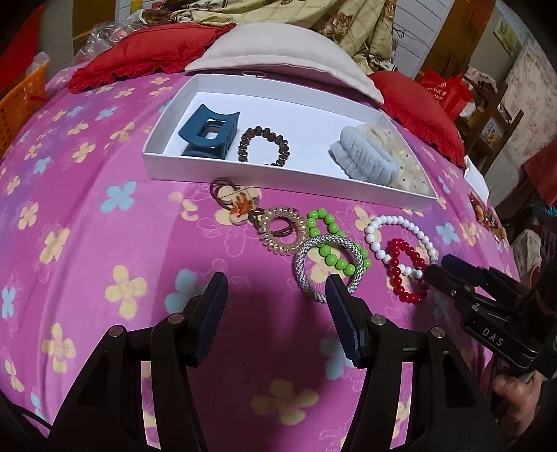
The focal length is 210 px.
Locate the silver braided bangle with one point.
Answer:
[304,280]

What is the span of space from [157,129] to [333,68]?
0.369m

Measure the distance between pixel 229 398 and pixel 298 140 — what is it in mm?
268

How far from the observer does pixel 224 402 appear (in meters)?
0.102

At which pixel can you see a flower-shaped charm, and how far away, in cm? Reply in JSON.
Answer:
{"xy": [240, 205], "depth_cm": 17.3}

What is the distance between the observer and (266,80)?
0.906 feet

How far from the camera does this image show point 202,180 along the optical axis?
0.181 m

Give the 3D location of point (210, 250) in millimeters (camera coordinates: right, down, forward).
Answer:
(-49, 17, 156)

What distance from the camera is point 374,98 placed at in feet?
1.225

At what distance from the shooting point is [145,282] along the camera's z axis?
0.130 meters

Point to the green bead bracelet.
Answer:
(331, 259)

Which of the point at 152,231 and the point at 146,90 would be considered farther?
the point at 146,90

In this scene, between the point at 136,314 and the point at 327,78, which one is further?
the point at 327,78

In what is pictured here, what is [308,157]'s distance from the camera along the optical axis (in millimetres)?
235

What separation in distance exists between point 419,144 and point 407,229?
301 mm

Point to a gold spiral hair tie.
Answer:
(275, 236)

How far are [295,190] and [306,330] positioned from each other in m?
0.125

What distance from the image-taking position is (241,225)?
0.172m

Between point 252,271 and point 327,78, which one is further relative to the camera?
point 327,78

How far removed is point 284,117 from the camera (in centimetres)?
27.3

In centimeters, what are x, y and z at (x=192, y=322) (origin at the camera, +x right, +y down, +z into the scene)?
(-3.3, 3.7, 7.4)
